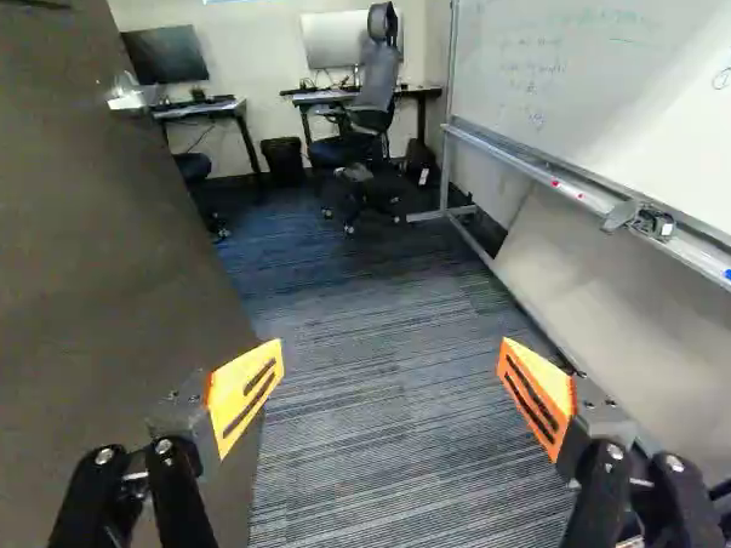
How long would a straight line from the spot at pixel column 348, row 357 to the lever handle @ column 130, row 96 be (metres)? Answer in JSON. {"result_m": 1.05}
How long would a straight line from the door @ column 101, row 256 to the spot at pixel column 129, row 118 be (metres)? Answer in JSON. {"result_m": 0.33}
How long would a straight line from the spot at pixel column 510, row 447 to the spot at pixel column 264, row 164 be (metres)? Answer in JSON. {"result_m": 3.09}
How long would a straight line from the spot at pixel column 269, row 61 to the spot at pixel column 228, row 240 be (metres)? Answer in JSON. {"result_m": 1.61}
